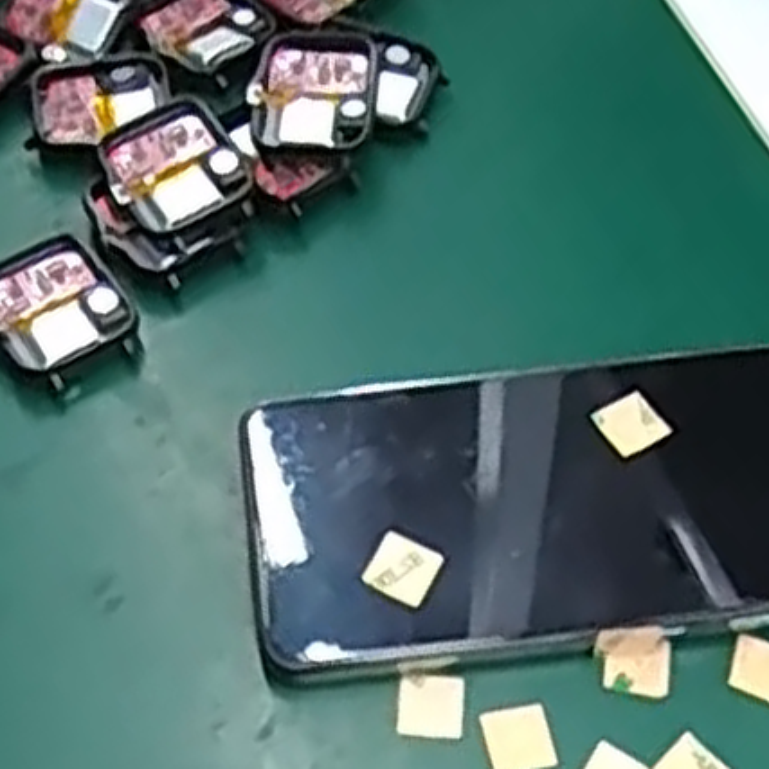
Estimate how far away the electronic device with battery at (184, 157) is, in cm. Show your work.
Endpoints: (114, 203), (233, 142)
True span ~ 4.0 cm
Span in pixels = sqrt((233 - 114)**2 + (203 - 142)**2) = 134 px
Focal length ~ 1370 px
Distance = focal length * true span / span in pixels = 1370 * 4.0 / 134 = 40.9 cm
